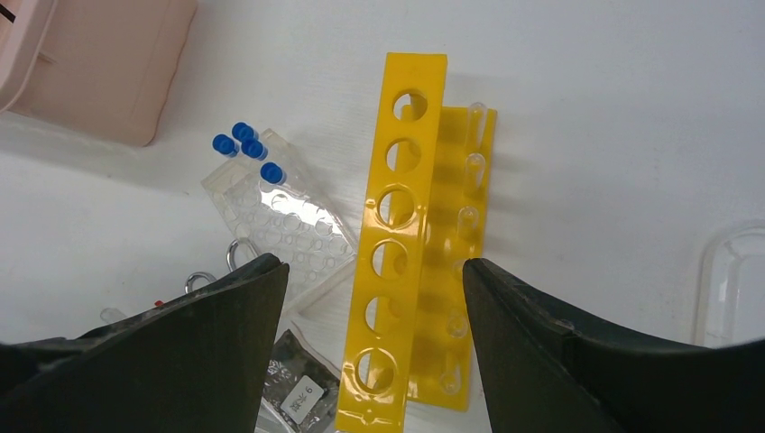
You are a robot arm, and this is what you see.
**Scanning upward from the bottom edge of the image, which of the small packet located at (301, 385) or the white lid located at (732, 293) do you hit last?**
the white lid

**If the wrist camera rolled 180 degrees about its lens axis, on which side of the white lid would the small packet located at (301, 385) appear, left or right?**
right

**Should a gripper that must stay clear of the small packet located at (301, 385) avoid moving right from the white lid, as seen by the camera?**
no

**If the photo were flipped upside down, which of the small packet located at (301, 385) or the white lid would end up nearer the top edge?**
the small packet

